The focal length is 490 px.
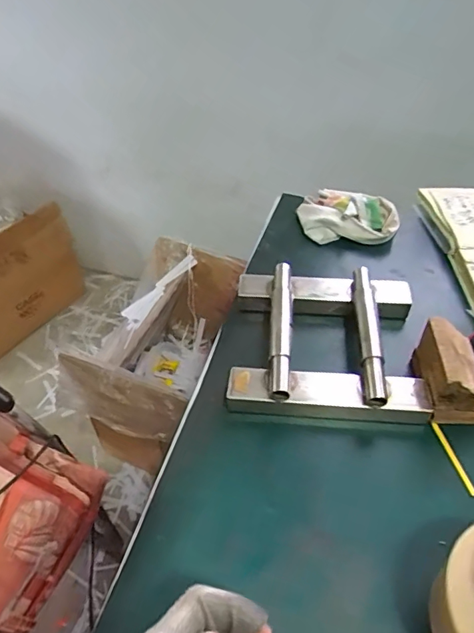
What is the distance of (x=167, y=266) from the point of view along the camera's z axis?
114.0 cm

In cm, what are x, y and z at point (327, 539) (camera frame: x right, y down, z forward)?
(7.5, 18.6, 41.1)

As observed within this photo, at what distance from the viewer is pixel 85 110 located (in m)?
1.39

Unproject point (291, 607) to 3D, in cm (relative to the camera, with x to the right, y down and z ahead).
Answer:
(4.2, 22.5, 38.1)

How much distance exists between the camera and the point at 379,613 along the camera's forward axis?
374 millimetres

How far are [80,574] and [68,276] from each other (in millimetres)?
812

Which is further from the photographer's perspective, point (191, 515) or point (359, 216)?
point (359, 216)

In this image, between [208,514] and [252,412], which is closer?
[208,514]

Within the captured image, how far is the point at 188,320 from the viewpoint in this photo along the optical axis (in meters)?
1.23

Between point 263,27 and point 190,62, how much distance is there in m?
0.35

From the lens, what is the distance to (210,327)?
4.069 ft

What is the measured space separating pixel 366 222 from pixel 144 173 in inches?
38.36

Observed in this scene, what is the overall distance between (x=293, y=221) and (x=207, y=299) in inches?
20.68

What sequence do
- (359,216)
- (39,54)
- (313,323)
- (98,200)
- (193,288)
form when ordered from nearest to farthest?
(313,323) → (359,216) → (193,288) → (39,54) → (98,200)

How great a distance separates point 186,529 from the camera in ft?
1.38

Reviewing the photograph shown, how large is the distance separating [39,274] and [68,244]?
0.12 metres

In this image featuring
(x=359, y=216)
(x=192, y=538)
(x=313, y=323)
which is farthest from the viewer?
(x=359, y=216)

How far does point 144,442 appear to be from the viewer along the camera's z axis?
40.67 inches

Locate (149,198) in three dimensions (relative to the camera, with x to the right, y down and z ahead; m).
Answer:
(-0.267, -0.360, 1.499)

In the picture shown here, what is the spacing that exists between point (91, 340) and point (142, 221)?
39.2 cm

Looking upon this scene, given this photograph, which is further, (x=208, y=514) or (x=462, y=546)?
(x=208, y=514)

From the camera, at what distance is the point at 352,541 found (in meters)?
0.41

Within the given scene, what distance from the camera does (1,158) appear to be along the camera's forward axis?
1.42 metres
